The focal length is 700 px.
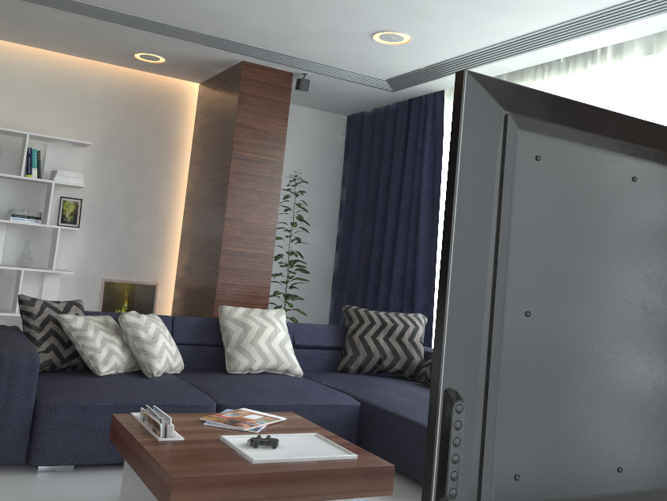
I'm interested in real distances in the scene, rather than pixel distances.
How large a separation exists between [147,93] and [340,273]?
8.28ft

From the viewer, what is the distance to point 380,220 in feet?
21.1

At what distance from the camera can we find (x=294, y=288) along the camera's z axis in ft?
20.5

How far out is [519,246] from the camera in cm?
95

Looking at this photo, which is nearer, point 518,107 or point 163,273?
point 518,107

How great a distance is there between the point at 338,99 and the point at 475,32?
7.49ft

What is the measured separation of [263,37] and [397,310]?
8.59ft

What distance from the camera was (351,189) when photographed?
6.95 metres

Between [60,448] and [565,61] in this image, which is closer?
[60,448]

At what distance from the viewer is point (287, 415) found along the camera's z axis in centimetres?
312

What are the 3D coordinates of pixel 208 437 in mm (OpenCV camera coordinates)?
(-456, 679, 2613)

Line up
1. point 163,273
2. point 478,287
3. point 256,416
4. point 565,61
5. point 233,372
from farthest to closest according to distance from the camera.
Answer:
point 163,273
point 565,61
point 233,372
point 256,416
point 478,287

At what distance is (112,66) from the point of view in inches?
239

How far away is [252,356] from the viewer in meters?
4.20

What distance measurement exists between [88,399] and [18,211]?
2.89 metres

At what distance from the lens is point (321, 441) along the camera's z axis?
2716 millimetres

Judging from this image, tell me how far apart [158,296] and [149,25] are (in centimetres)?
257

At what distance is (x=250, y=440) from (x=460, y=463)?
1716mm

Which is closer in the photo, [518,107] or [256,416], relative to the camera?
[518,107]

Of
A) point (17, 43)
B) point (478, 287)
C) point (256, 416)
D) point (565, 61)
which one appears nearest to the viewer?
point (478, 287)

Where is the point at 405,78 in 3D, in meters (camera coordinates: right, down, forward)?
(0.58, -1.38, 5.52)

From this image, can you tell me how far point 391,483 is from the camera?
2516mm

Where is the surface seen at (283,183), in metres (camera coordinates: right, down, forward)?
(-0.49, -0.66, 6.81)
